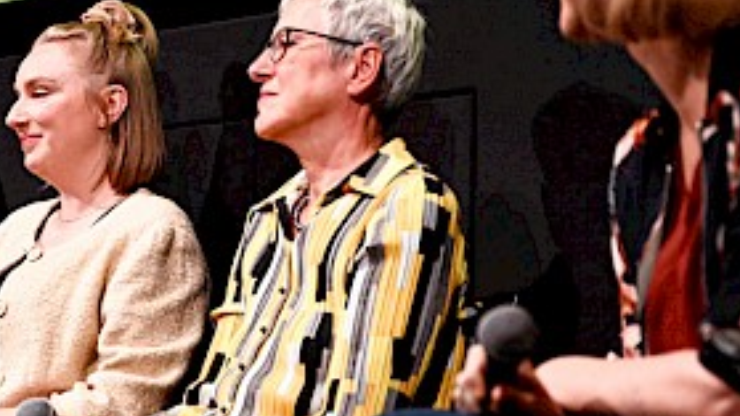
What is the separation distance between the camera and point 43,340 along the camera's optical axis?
292cm

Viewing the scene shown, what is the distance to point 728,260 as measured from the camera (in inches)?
65.3

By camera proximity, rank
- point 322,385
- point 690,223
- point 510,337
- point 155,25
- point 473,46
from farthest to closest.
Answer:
point 155,25 > point 473,46 > point 322,385 > point 690,223 > point 510,337

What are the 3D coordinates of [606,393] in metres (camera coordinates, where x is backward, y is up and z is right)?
(-1.70, -0.17, 0.21)

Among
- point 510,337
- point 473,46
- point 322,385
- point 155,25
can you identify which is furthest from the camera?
point 155,25

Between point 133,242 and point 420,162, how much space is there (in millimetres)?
466

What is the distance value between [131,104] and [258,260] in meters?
0.49

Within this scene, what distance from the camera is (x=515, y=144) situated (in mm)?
2974

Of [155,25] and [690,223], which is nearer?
[690,223]

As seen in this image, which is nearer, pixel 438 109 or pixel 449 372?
pixel 449 372

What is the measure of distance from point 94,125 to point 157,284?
354 millimetres

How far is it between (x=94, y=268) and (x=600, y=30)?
4.15 feet

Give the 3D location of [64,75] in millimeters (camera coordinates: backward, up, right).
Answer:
(-3125, 223, -511)

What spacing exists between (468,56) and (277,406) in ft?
2.68

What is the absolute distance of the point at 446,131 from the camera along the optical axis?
3.08 metres

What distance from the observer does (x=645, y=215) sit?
200cm

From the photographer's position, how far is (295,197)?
2.76 metres

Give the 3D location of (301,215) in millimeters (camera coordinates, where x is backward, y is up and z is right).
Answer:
(-2741, -12, -101)

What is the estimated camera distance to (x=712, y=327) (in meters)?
1.62

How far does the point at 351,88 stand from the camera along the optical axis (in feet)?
9.02

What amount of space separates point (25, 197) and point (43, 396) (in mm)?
1035

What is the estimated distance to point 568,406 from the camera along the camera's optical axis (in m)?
1.73

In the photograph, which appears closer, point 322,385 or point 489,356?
point 489,356
